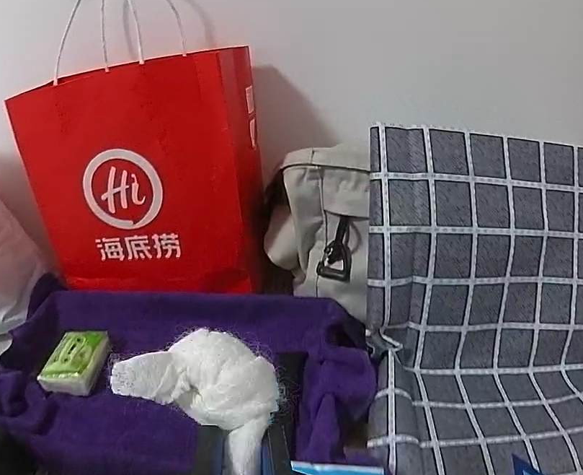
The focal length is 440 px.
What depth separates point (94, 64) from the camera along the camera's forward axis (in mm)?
471

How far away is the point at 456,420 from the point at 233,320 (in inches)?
9.46

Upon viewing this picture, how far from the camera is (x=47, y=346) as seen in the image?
1.390ft

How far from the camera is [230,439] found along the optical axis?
0.108 m

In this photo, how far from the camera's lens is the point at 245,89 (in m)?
0.437

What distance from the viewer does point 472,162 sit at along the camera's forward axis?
1.160ft

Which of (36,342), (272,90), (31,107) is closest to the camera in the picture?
(31,107)

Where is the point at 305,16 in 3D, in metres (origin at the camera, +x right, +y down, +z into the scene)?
(0.020, -0.244, 0.445)

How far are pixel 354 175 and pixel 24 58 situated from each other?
1.408ft

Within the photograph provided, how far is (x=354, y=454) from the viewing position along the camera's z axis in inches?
11.35

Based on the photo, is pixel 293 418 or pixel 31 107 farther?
pixel 31 107

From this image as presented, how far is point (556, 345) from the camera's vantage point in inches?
14.37

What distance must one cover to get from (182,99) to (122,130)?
0.212 ft

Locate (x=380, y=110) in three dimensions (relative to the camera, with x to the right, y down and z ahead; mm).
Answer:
(102, -147, 488)

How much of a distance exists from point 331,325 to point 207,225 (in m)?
0.151

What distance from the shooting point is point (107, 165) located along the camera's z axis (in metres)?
0.399

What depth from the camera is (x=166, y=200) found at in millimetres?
413

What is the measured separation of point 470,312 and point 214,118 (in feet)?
0.912

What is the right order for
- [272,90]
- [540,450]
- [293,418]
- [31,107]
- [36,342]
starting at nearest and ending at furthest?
[540,450] → [293,418] → [31,107] → [36,342] → [272,90]

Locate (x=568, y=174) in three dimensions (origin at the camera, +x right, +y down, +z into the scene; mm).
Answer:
(260, -72, 358)

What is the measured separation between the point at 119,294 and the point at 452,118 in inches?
16.85

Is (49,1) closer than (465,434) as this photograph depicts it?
No

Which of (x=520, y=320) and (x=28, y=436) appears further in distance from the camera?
(x=520, y=320)
